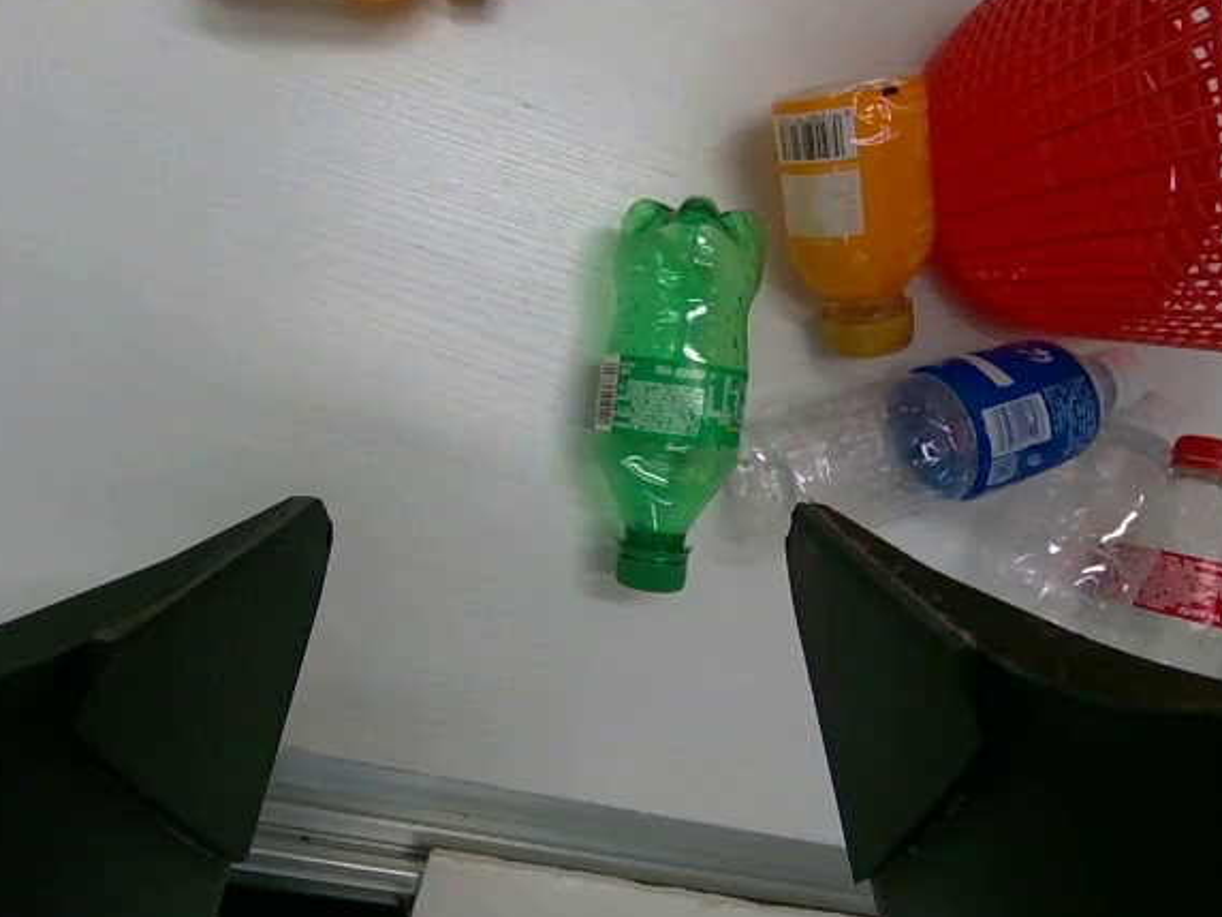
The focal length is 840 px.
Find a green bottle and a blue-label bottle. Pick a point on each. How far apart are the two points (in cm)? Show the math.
Green bottle: at (671, 385), depth ≈ 32.3 cm
Blue-label bottle: at (975, 428), depth ≈ 35.5 cm
Offset in the image plane ≈ 13.4 cm
Depth offset = 35.5 - 32.3 = 3.2 cm
Distance = sqrt(offset in the image plane^2 + depth offset^2) = sqrt(13.4^2 + 3.2^2) = 13.8 cm
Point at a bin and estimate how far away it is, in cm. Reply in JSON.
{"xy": [1135, 118], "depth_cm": 28.3}
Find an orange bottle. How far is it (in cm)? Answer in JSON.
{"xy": [853, 193], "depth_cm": 33.4}
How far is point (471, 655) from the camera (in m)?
0.36
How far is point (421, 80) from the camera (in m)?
0.35
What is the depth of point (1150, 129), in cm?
27.1
